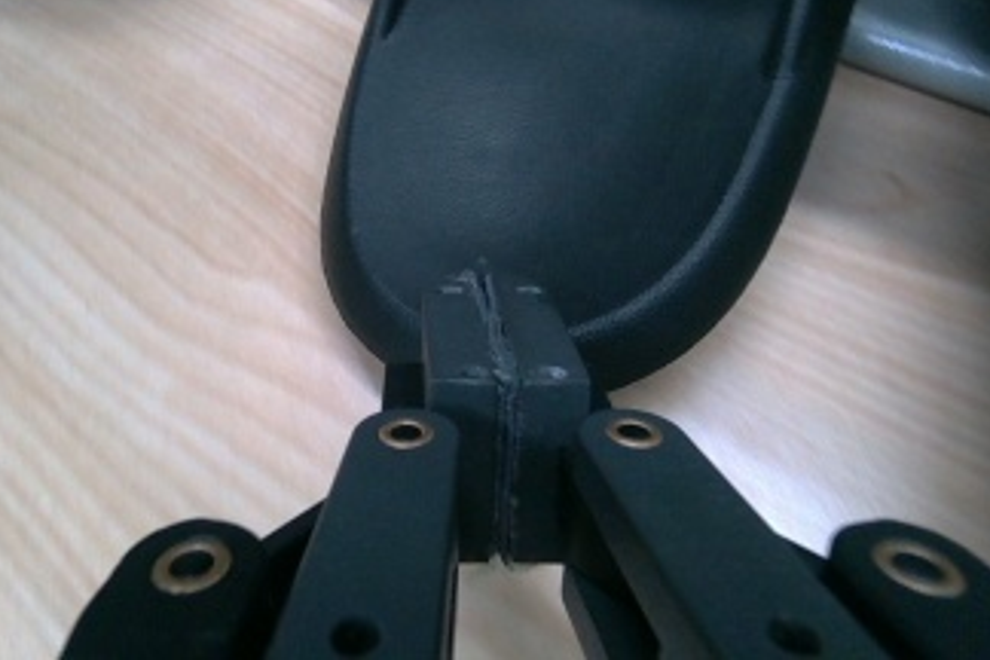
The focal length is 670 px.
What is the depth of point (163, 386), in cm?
14.6
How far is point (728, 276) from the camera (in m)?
0.097
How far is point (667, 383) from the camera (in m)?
0.125
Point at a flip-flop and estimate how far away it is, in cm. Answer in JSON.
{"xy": [591, 74], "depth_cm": 12.3}
